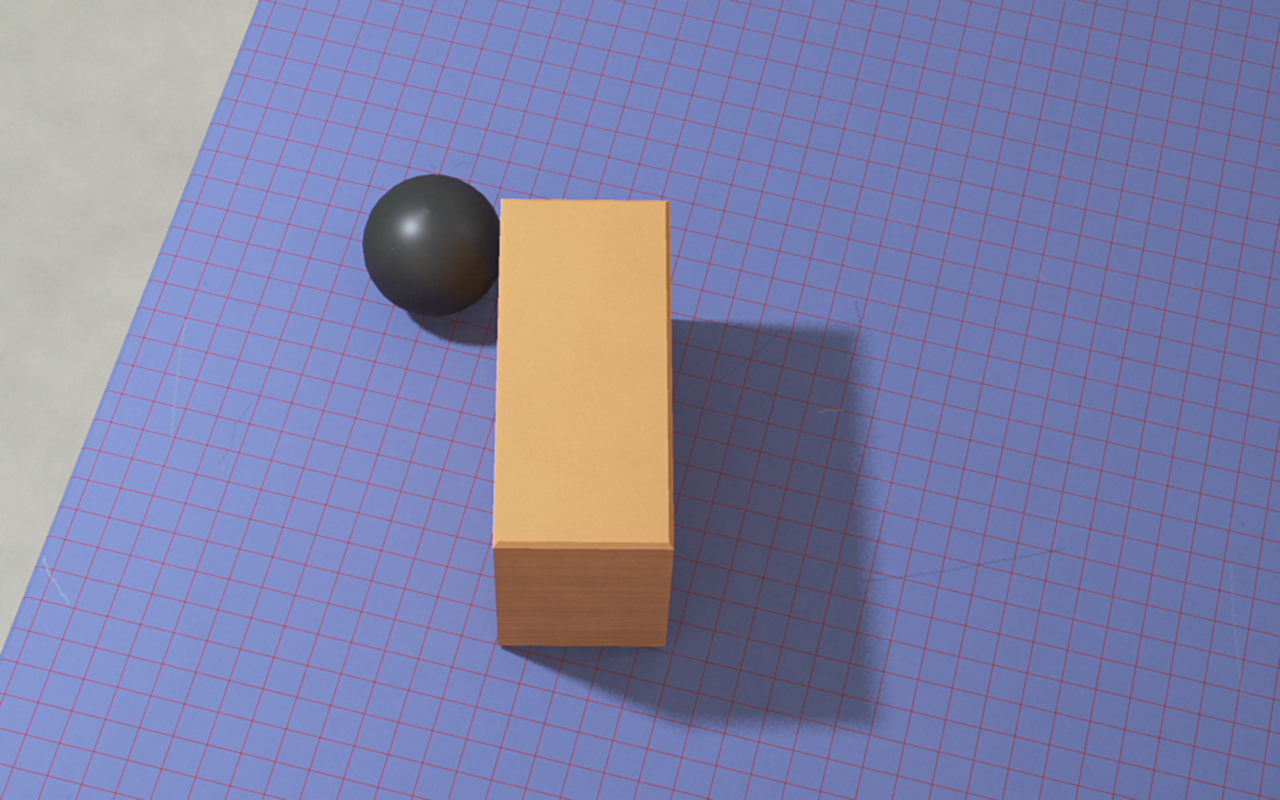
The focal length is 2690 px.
Query: The block at <583, 424> or the spot at <1179, 164>, which one's closer?
A: the block at <583, 424>
B: the spot at <1179, 164>
Result: A
Query: Can you tell how far the ball at <432, 245> is from the camera?
A: 388 cm
B: 81 cm
C: 850 cm
D: 178 cm
Result: B
Query: the depth at the spot at <562, 329>?
A: 49 cm
B: 77 cm
C: 118 cm
Result: B
Query: For this image, determine the depth of the spot at <774, 629>.
A: 220 cm
B: 133 cm
C: 80 cm
Result: C
